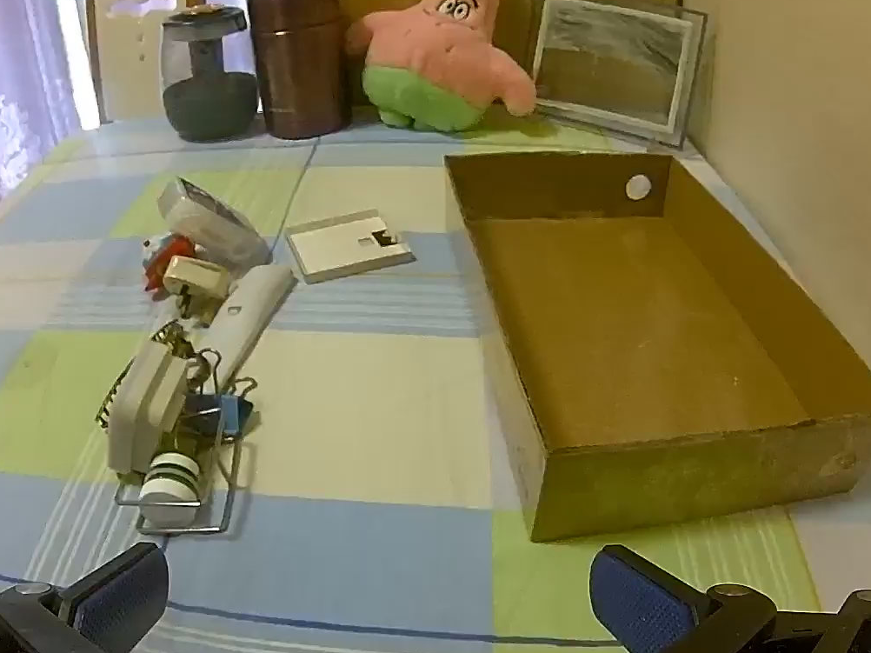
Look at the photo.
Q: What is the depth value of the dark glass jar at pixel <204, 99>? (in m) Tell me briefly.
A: About 0.710 m.
